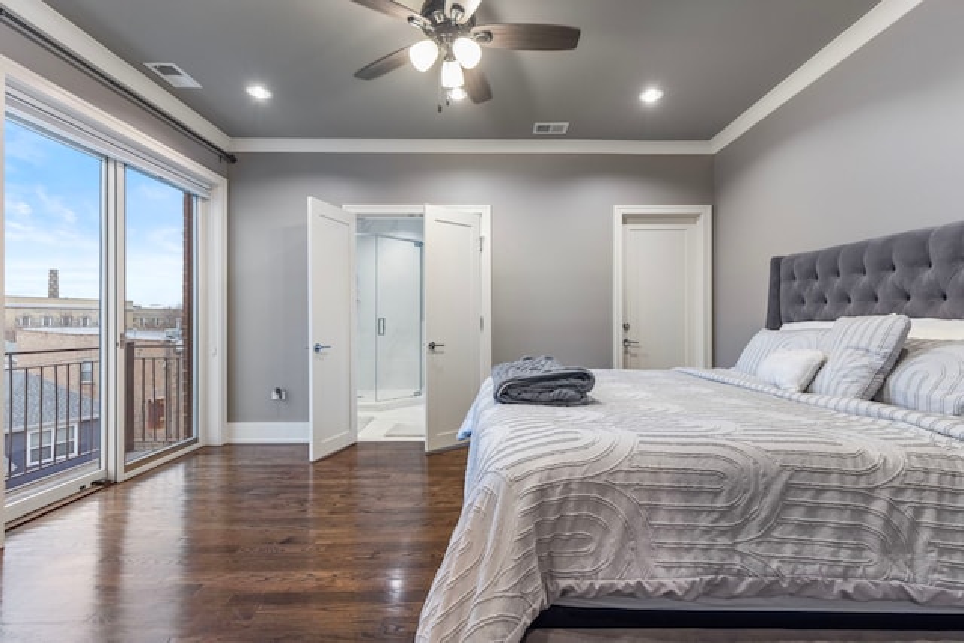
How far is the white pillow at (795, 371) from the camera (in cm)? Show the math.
Edges: (757, 367), (821, 367)
Real size ~ 28.4 cm
Size in the image = 821 - 757 = 64 px
Focal length ~ 410 px
Depth = focal length * real size / size in the image = 410 * 28.4 / 64 = 181.9 cm
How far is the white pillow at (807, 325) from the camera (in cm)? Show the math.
Edges: (781, 326), (833, 324)
Real size ~ 29.6 cm
Size in the image = sqrt((833 - 781)**2 + (326 - 324)**2) = 52 px
Depth = focal length * real size / size in the image = 410 * 29.6 / 52 = 233.4 cm
